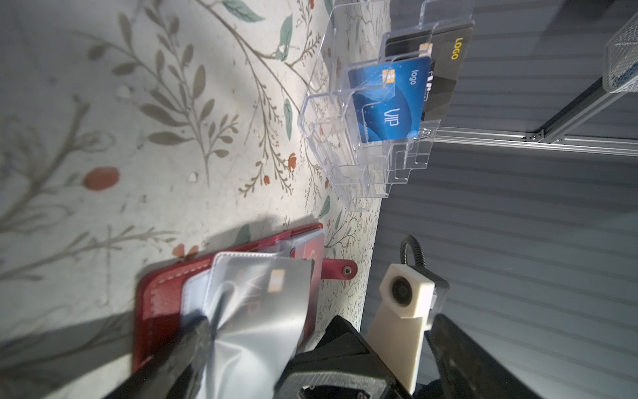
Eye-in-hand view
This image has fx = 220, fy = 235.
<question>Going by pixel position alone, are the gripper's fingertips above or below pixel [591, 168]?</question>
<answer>below</answer>
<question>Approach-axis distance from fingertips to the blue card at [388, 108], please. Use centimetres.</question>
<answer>13.5</answer>
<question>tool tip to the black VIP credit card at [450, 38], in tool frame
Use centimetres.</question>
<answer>right by 8.7; up by 11.0; forward by 11.4</answer>
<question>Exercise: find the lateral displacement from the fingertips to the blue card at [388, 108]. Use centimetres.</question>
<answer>right by 5.8</answer>
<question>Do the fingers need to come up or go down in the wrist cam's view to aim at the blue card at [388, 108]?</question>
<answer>up</answer>
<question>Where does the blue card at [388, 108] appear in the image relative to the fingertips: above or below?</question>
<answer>above</answer>
